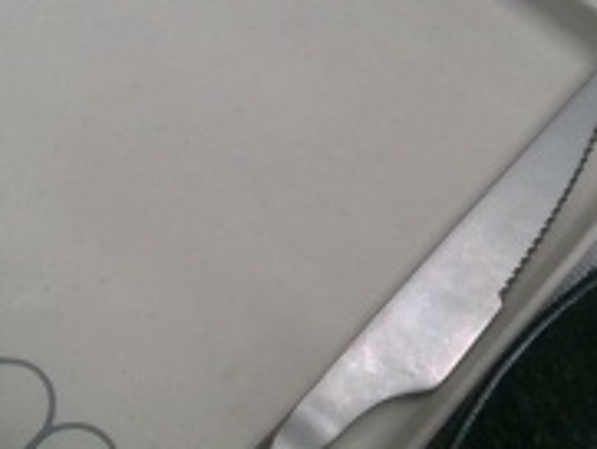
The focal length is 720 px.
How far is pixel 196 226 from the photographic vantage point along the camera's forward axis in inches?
7.01

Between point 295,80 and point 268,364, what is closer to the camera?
point 268,364

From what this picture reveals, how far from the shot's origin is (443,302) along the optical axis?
0.556 ft

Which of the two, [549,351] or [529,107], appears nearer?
[549,351]

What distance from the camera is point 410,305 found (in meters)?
0.170

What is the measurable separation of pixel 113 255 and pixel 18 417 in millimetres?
44

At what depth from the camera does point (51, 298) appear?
17.1cm

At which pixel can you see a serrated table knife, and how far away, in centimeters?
[423, 321], 16.8 centimeters

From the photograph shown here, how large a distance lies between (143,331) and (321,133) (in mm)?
67

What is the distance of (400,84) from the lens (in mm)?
192

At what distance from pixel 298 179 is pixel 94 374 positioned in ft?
0.226

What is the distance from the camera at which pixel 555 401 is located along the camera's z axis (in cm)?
14.7

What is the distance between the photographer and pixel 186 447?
161 millimetres

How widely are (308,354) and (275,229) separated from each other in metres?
0.032

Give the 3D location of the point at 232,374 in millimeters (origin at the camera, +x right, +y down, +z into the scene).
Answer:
(-16, 35, 167)

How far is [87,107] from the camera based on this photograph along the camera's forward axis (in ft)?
0.617

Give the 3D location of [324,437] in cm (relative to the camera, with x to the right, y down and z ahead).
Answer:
(0.6, 4.7, 15.9)

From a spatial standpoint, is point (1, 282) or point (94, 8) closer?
point (1, 282)
